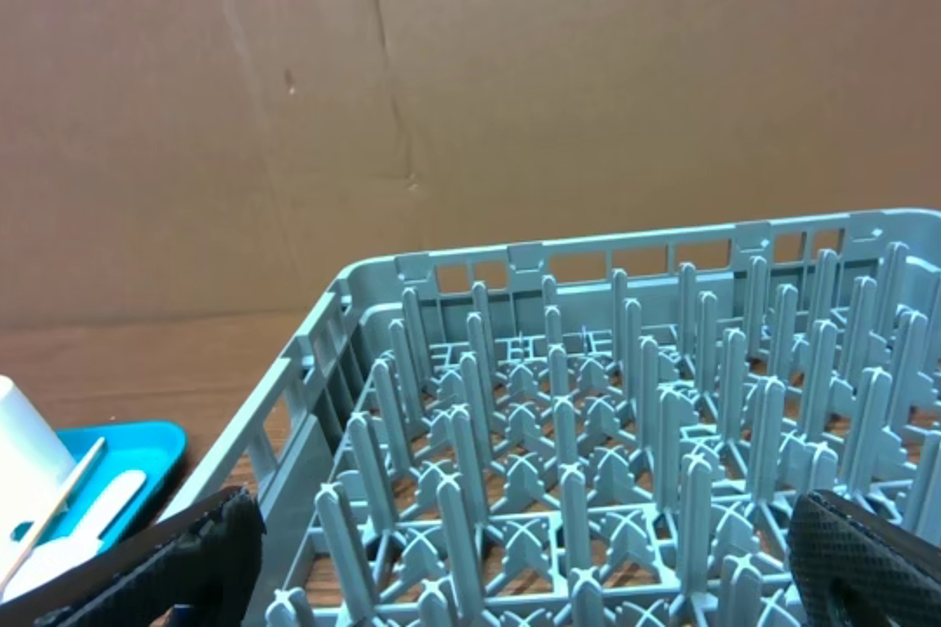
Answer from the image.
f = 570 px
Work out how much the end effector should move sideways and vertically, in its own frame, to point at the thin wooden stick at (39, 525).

It's 29.8 cm left and 19.0 cm down.

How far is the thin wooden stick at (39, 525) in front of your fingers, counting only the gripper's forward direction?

18.4 cm in the pointing direction.

